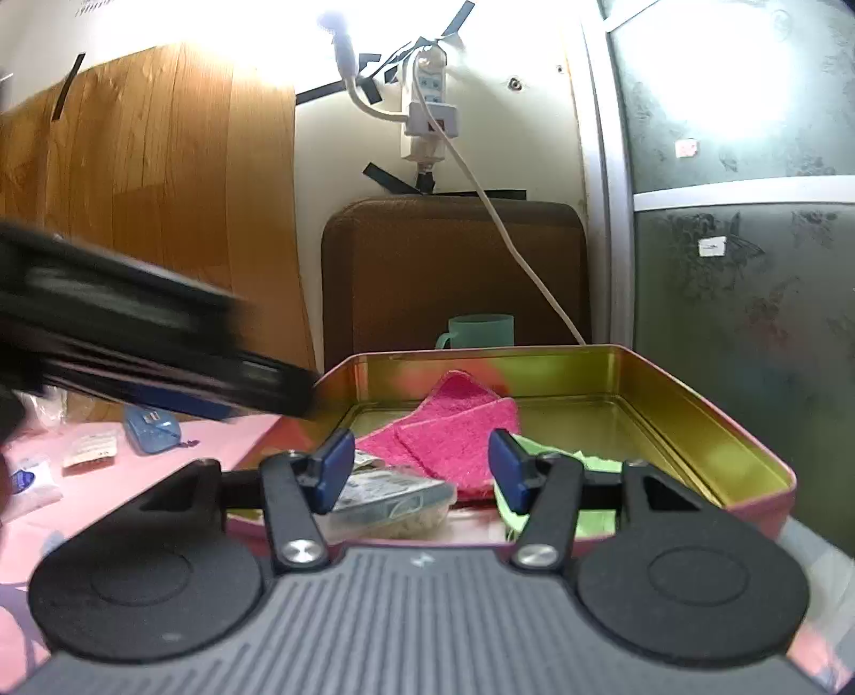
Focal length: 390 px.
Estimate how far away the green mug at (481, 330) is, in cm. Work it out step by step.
True size ≈ 7.2 cm
Endpoints: (447, 332), (513, 330)
Size in pixels = sqrt((513 - 447)^2 + (332 - 330)^2) = 66 px
Distance from the camera = focal length * true size / size in pixels = 390 * 7.2 / 66 = 42.5 cm
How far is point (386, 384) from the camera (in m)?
0.37
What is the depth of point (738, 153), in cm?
26.1
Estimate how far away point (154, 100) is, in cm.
34.4
